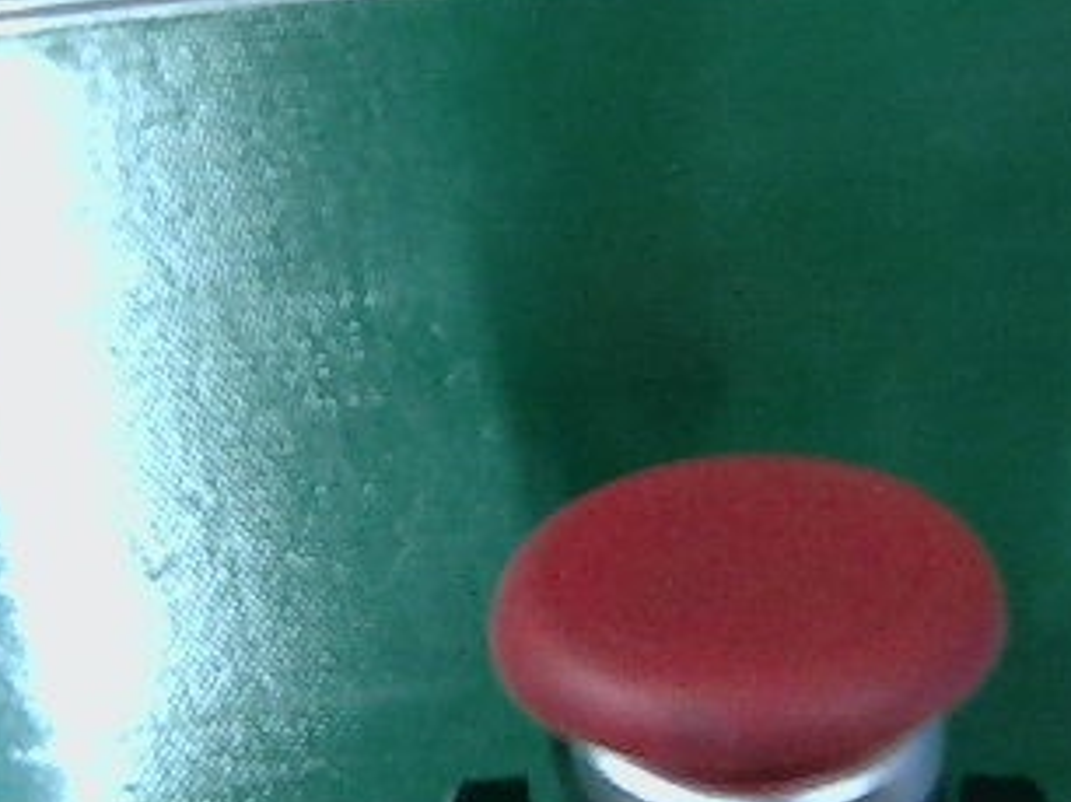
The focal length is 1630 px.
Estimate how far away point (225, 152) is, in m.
0.14
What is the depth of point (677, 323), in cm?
15.0
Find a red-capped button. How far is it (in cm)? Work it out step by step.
Location: (743, 621)
Edges: (495, 623), (1006, 623)
Apparent size = 1006 - 495 = 511 px
Real size ≈ 4.0 cm
Depth = focal length * real size / apparent size = 1630 * 4.0 / 511 = 12.8 cm
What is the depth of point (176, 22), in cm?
14.0
